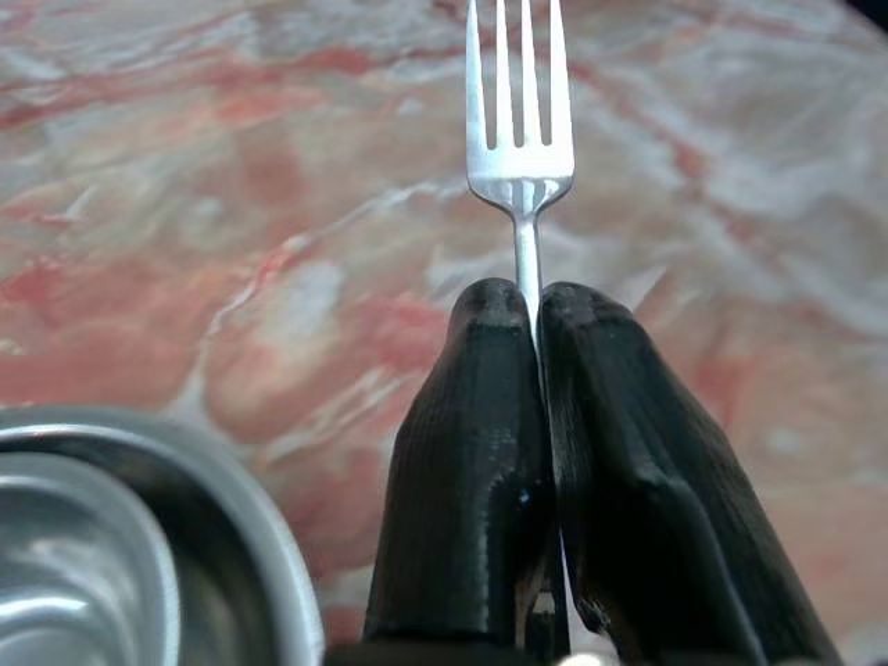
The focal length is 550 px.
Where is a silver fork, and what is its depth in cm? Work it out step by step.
Location: (522, 179)
Edges: (468, 174), (572, 174)
Apparent size = 572 - 468 = 104 px
Real size ≈ 2.3 cm
Depth = focal length · real size / apparent size = 550 · 2.3 / 104 = 12.2 cm
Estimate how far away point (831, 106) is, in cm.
35.4
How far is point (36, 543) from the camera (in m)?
0.148
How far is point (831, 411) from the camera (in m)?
0.191
